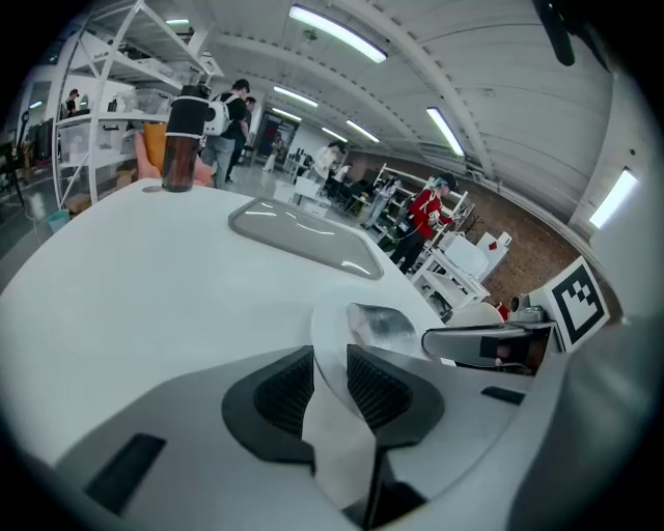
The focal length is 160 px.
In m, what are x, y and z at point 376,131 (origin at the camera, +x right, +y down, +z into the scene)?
(1.448, -4.325, 4.001)

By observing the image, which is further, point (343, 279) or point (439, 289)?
point (439, 289)

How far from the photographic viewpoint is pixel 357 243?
48.5 centimetres

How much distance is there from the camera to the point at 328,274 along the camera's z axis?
0.285 metres

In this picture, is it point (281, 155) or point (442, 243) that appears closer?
point (442, 243)

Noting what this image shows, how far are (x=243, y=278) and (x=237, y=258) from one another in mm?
42

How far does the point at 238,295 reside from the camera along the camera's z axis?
6.70 inches

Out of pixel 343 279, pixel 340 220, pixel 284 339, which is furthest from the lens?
pixel 340 220

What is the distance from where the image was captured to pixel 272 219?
0.353 metres

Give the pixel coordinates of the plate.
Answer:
[335, 335]

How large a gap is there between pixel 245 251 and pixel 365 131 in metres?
5.403

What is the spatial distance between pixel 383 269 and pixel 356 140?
267.84 inches

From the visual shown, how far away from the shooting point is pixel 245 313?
0.157 metres

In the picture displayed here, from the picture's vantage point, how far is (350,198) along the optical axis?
402.4 centimetres

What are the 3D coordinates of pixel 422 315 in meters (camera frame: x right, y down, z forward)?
(0.210, 0.113, 0.320)

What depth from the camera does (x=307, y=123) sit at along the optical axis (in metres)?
4.689

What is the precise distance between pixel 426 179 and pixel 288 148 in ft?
16.487

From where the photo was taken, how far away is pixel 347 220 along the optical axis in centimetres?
393.7
